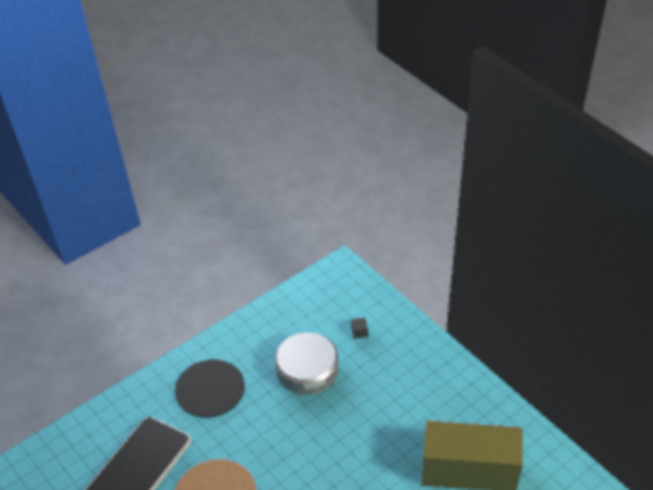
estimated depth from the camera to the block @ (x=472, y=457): 1.09 meters
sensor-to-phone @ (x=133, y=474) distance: 1.16 meters
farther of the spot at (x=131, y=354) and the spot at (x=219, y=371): the spot at (x=131, y=354)
